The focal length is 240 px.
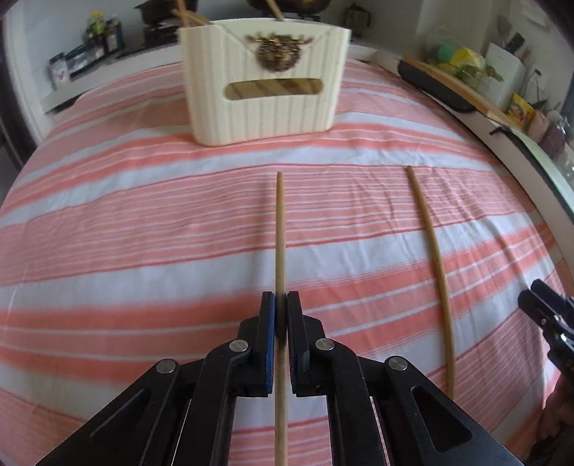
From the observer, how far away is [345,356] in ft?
0.218

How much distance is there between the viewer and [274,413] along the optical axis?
97 mm

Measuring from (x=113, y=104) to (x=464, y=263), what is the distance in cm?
55.5

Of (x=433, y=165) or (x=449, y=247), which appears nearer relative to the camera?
(x=449, y=247)

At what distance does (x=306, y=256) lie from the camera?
15.5cm

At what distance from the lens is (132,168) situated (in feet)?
0.633

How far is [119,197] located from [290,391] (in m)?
0.203

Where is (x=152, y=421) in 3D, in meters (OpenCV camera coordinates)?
(-0.032, 0.046, 0.037)

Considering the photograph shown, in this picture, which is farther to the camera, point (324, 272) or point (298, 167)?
point (298, 167)

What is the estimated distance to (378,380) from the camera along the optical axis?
0.061m

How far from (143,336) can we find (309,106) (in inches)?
9.59

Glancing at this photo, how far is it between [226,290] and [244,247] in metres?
0.032

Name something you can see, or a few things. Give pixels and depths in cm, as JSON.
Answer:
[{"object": "utensil holder", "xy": [267, 89], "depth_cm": 18.7}, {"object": "worktop", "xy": [127, 223], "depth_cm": 15.7}]

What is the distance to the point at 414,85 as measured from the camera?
17.88 inches

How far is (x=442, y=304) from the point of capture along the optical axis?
0.141 metres

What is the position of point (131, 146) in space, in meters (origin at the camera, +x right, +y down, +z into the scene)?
(-0.174, -0.099, 0.212)

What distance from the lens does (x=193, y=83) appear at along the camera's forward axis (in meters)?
0.167

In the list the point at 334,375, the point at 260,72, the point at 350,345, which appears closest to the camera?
the point at 334,375
